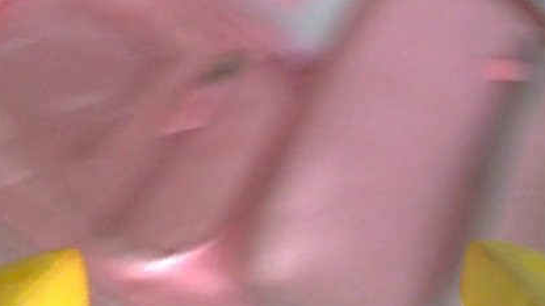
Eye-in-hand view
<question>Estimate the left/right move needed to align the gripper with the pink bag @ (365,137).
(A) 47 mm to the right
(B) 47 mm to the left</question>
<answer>A</answer>
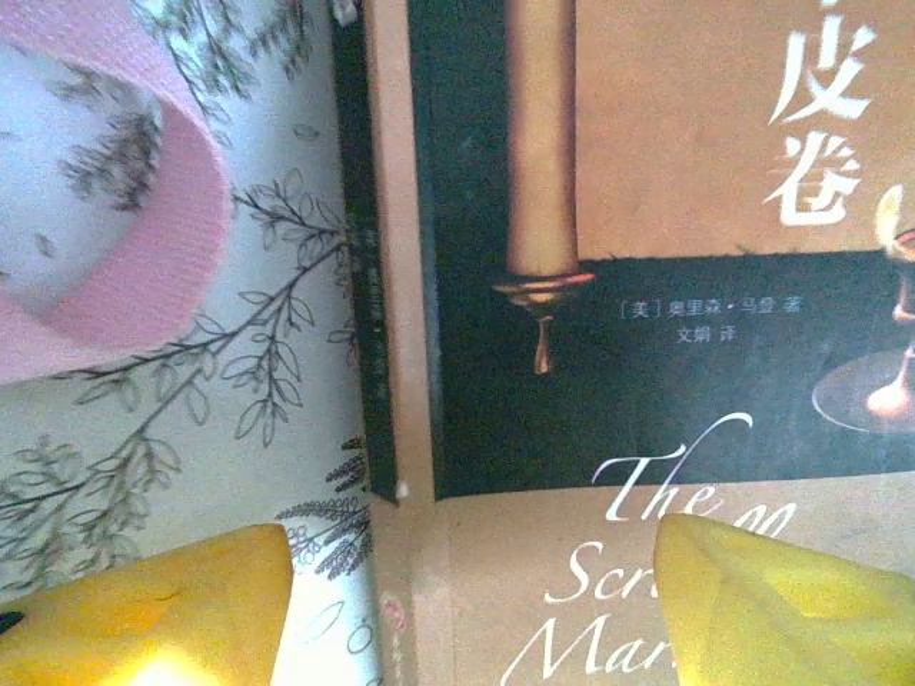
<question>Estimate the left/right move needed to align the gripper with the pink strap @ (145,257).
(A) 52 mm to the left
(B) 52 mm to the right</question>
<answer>A</answer>
